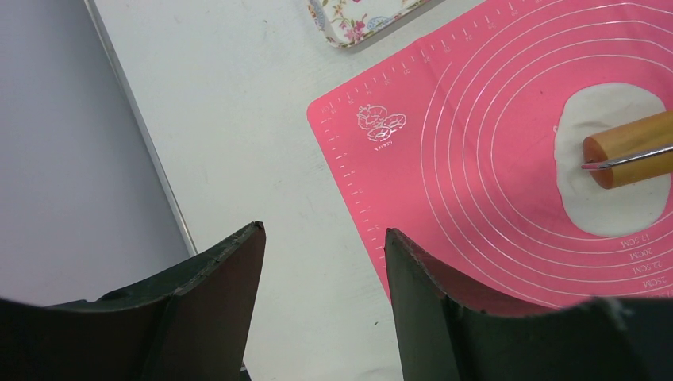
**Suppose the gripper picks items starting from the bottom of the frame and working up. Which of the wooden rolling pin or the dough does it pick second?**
The wooden rolling pin.

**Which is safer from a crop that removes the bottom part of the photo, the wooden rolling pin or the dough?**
The wooden rolling pin.

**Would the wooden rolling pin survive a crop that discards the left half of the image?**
Yes.

